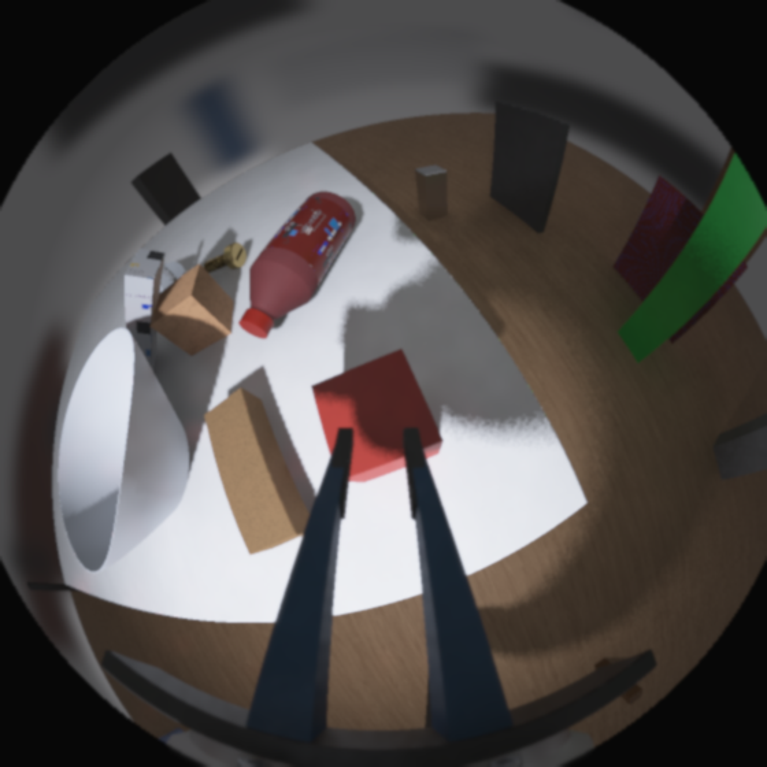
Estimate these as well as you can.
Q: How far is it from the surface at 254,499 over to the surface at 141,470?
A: roughly 86 mm
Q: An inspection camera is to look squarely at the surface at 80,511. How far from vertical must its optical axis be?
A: roughly 65 degrees
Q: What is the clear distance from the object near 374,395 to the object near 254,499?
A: roughly 49 mm
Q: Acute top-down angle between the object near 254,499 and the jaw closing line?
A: roughly 60 degrees
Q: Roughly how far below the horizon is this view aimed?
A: roughly 66 degrees
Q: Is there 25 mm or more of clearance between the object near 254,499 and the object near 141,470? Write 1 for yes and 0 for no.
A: 1
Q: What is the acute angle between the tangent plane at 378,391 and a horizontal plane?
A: roughly 0 degrees
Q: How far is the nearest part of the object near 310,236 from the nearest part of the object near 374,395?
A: roughly 87 mm
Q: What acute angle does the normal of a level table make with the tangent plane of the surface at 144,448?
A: roughly 24 degrees
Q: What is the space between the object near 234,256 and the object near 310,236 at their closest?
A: roughly 90 mm
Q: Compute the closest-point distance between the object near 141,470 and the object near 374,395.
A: roughly 128 mm
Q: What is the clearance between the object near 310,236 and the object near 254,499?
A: roughly 50 mm
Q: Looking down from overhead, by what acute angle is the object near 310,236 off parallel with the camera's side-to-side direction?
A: roughly 73 degrees
